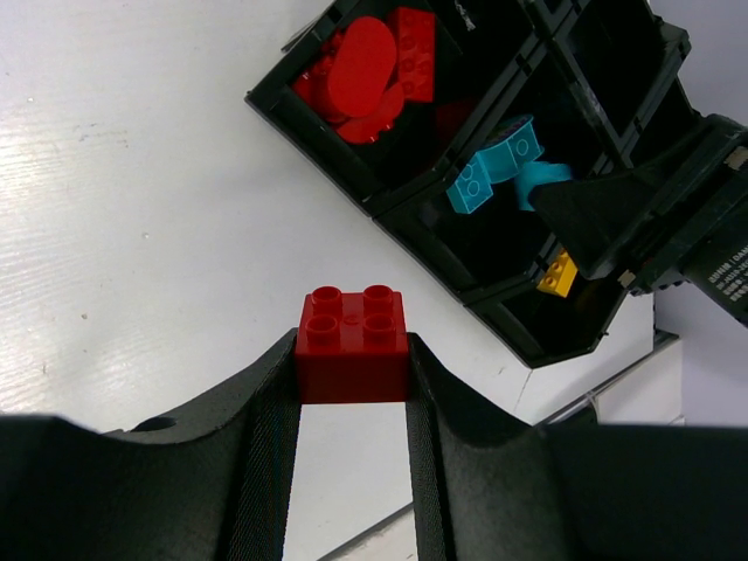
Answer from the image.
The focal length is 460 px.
**How wide should I open the fingers to get around the red two-by-two brick at pixel 352,341, in mm? Roughly is fine. Reply in plain English.**
That'd be about 32 millimeters.

**farther from camera: the black divided tray at pixel 499,59 or the yellow lego? Reply in plain English.**
I think the yellow lego.

**distance from camera to the red two-by-two brick at pixel 352,341, in mm? Roughly is fine. Reply in plain English.**
About 132 millimeters from the camera.

**The black divided tray at pixel 499,59 is how far from the red two-by-two brick at pixel 352,341, in mm? Roughly is fine. Reply in plain English.**
I get 295 millimeters.

